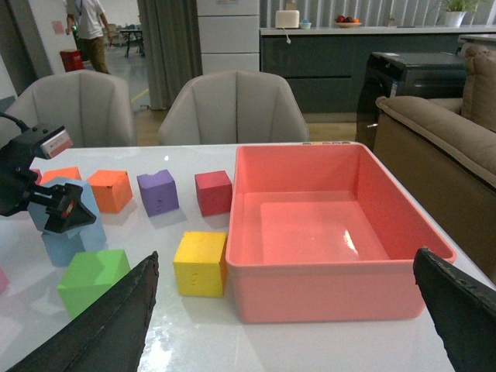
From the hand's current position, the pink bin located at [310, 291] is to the right.
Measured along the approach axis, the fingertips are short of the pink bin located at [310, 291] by 16.3 centimeters.
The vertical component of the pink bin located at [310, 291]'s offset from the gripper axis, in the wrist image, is 19.8 centimeters down.
